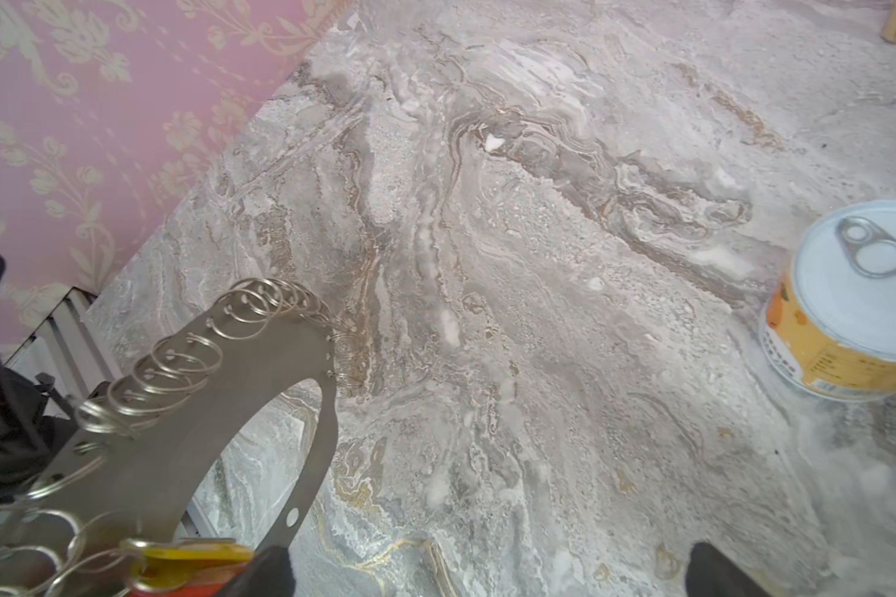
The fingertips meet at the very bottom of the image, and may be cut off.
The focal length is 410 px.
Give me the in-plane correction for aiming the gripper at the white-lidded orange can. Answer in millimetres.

right: 180 and up: 24

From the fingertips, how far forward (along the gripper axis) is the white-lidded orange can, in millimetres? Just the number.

100

